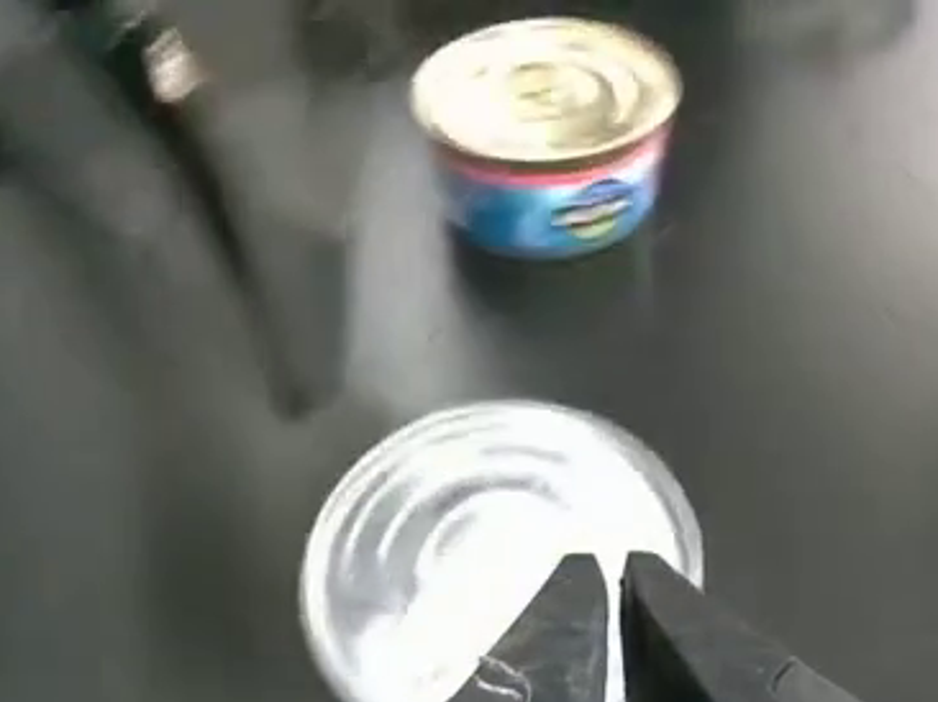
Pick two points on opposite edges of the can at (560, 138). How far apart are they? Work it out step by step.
True size ≈ 7.6 cm
Edges: (434, 138), (667, 138)
Size in pixels = 667 - 434 = 233 px
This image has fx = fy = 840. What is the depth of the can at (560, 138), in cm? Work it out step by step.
Distance = focal length · true size / size in pixels = 840 · 7.6 / 233 = 27.4 cm
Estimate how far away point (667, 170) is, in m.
0.322
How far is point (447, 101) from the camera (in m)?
0.272
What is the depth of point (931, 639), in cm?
20.7
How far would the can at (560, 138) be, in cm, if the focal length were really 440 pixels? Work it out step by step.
Distance = focal length · true size / size in pixels = 440 · 7.6 / 233 = 14.4 cm
